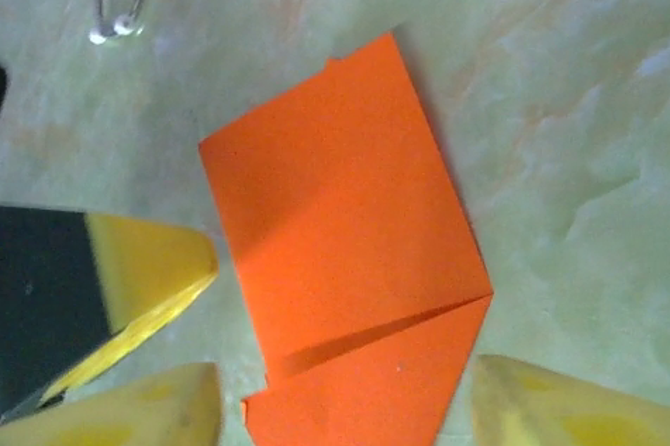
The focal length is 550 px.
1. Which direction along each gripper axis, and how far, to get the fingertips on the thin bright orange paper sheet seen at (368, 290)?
1.0 centimeters to the right, then 4.9 centimeters down, then 9.3 centimeters forward.
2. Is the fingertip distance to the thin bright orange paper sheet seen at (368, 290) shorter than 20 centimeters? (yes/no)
Yes.
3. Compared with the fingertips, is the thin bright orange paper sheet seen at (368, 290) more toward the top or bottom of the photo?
Top.
